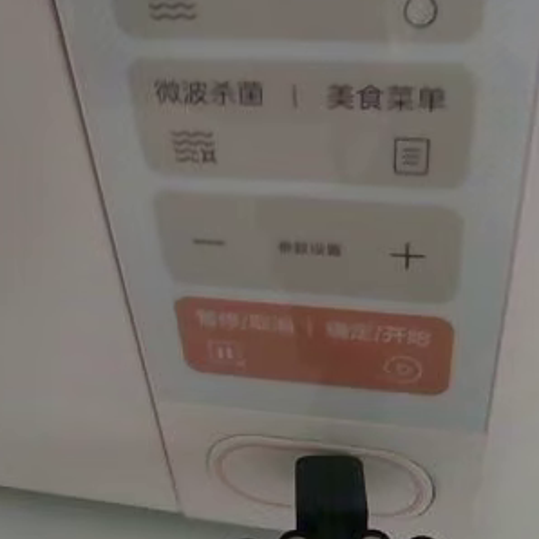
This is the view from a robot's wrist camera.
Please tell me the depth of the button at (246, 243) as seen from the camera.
13.8cm
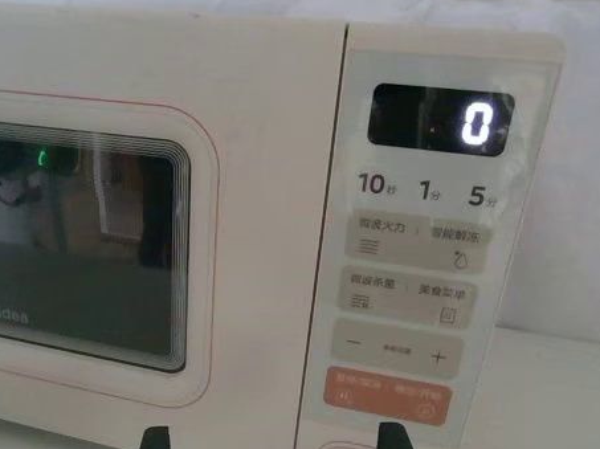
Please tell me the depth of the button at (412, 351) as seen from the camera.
23.9cm
